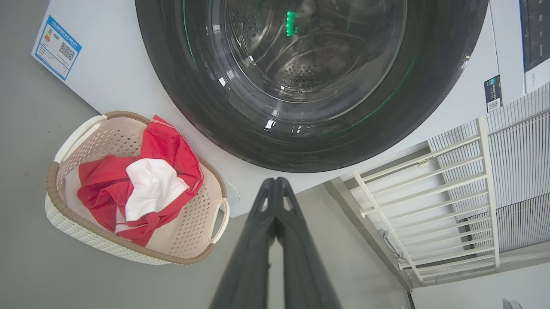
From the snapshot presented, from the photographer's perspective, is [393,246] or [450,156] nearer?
[450,156]

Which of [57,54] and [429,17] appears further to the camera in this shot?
[57,54]

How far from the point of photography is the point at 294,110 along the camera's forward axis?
1.334 feet

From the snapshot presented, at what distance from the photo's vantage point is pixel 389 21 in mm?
295

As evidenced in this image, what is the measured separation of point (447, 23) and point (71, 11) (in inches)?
22.36

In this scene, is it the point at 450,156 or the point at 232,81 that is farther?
the point at 450,156

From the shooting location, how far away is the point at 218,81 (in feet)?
1.185

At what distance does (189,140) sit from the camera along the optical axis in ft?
1.490

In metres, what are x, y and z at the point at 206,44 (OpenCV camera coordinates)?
(-0.112, -0.167, 0.335)

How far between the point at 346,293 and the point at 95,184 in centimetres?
118.9

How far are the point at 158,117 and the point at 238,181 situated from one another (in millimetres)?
227

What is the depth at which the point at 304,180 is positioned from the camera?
496 mm

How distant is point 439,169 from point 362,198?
1.838 ft

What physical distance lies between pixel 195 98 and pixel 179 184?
0.558 ft

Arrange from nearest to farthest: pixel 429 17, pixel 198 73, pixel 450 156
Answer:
1. pixel 429 17
2. pixel 198 73
3. pixel 450 156

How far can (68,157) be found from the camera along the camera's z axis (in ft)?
0.971

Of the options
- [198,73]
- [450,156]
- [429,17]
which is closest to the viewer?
[429,17]

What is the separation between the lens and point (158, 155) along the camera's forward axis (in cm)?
39.7

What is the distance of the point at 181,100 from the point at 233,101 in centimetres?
8.9

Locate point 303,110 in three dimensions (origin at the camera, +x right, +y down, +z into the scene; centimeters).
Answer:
(5.3, -7.4, 40.4)

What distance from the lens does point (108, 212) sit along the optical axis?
322 mm

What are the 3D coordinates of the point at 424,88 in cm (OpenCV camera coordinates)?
(22.2, -8.9, 30.8)

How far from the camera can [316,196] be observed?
130.8 centimetres
